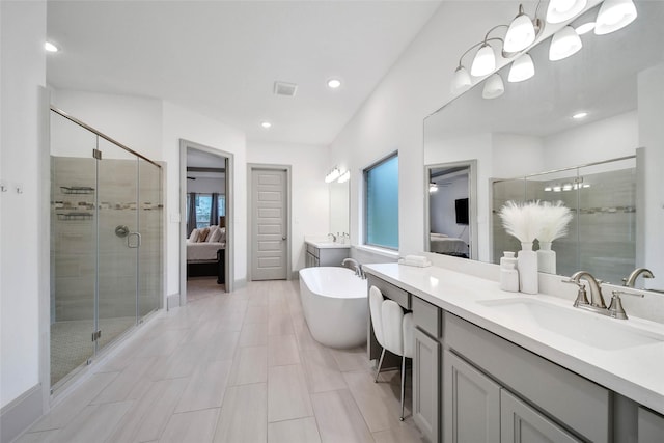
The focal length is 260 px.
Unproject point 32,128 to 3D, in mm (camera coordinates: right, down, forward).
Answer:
(-1751, -546, 1519)

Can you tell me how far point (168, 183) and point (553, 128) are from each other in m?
4.00

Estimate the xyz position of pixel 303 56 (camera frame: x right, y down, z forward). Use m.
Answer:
(-0.29, -1.65, 2.60)

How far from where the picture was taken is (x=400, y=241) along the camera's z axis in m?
2.59

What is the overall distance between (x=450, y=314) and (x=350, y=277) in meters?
2.53

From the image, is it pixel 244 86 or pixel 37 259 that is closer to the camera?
pixel 37 259

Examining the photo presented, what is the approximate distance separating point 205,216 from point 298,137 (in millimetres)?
4663

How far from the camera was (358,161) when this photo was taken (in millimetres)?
3828

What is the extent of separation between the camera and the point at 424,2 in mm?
1946

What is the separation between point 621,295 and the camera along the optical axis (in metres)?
0.97

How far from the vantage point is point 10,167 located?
1.38 meters

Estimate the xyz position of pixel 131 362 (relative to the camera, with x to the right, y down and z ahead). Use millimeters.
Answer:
(-1679, 1180, 2172)

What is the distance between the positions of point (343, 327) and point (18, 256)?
2.17m

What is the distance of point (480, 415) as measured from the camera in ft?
3.10

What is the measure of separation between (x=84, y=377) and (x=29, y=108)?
1863 millimetres

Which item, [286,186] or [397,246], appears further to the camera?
[286,186]

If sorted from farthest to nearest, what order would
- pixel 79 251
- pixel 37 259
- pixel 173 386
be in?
1. pixel 79 251
2. pixel 173 386
3. pixel 37 259

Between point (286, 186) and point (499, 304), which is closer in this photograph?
point (499, 304)

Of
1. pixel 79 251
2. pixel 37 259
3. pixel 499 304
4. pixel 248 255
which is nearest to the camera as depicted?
pixel 499 304

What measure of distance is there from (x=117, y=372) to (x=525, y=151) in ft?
10.4

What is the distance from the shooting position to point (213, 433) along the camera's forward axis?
4.70 ft

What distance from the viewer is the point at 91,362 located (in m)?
2.07

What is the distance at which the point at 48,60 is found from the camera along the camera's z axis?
2643 mm
